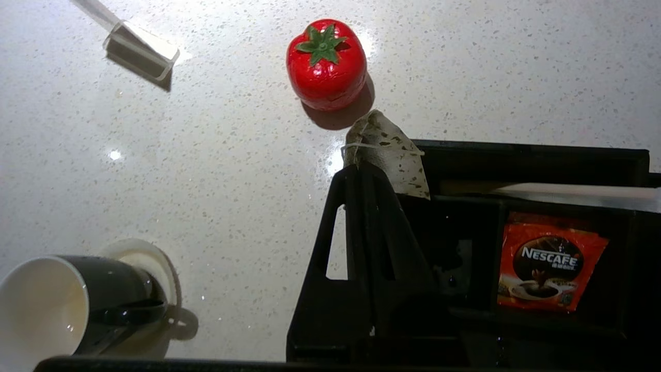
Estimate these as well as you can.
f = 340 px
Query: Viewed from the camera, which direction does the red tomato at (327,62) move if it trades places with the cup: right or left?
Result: Left
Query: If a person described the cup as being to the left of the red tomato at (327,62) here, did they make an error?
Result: No
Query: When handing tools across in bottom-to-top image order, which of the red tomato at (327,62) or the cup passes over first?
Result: The cup
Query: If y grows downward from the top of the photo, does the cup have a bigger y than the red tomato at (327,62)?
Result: Yes
